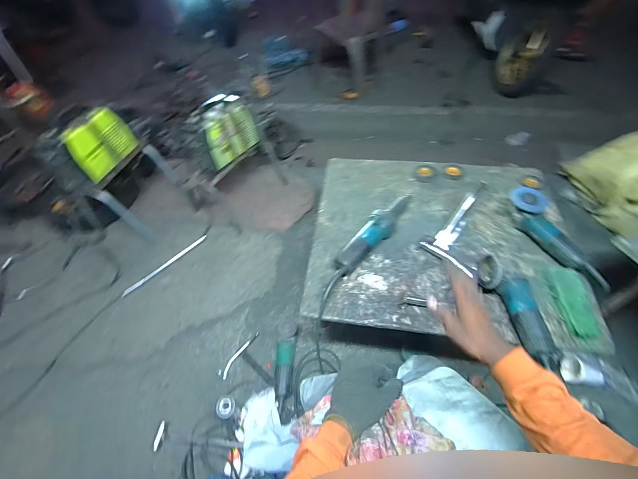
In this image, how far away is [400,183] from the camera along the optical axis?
1.075 metres

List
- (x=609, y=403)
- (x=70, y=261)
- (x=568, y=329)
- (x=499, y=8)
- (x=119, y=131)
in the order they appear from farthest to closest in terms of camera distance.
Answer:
(x=499, y=8) > (x=70, y=261) > (x=119, y=131) > (x=609, y=403) > (x=568, y=329)

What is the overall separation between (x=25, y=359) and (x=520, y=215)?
1.873 m

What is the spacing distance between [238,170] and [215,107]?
15.35 inches

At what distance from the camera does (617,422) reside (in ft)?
2.939

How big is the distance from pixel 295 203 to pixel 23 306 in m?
1.253

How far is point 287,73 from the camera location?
239.0cm

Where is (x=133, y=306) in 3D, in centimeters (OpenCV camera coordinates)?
(-77.5, 28.1, 124.3)

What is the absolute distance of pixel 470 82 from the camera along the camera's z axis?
7.115ft

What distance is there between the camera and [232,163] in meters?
1.336

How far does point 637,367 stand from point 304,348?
114.0 cm

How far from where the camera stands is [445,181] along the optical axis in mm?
1053

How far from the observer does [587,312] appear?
0.731m

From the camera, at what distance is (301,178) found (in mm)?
1657

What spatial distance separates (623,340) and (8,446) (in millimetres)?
2139

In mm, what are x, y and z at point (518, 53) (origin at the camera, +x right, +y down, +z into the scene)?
(1318, -1226, 1966)

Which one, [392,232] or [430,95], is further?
[430,95]

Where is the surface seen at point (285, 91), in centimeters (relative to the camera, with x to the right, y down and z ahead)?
(-27.1, -119.8, 240.7)

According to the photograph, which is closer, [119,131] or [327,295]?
[327,295]

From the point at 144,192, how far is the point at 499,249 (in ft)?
5.599

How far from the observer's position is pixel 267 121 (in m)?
1.446

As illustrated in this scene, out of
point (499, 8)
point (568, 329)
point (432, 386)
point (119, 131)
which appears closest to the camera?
point (432, 386)

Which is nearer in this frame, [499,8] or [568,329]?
[568,329]
